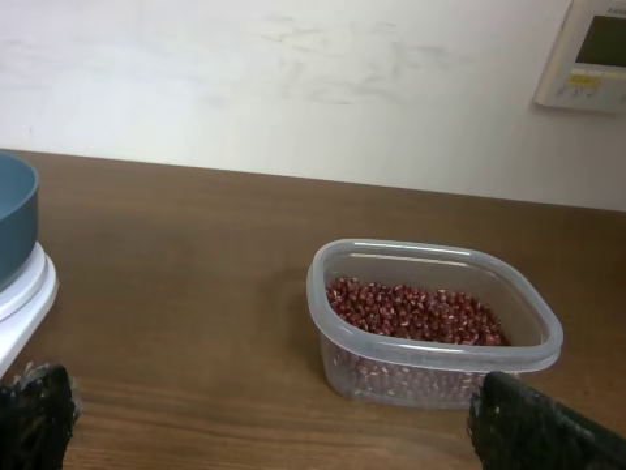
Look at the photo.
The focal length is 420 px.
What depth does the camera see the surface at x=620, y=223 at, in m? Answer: The camera is 0.639 m from the surface at x=620, y=223.
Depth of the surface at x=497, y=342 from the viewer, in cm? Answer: Looks like 30.8 cm.
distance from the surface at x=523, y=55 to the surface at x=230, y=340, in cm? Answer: I'd say 51.0 cm.
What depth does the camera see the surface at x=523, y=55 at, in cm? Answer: I'd estimate 55.9 cm.
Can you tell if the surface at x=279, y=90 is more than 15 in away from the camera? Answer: Yes
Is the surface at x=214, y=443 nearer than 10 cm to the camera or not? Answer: No
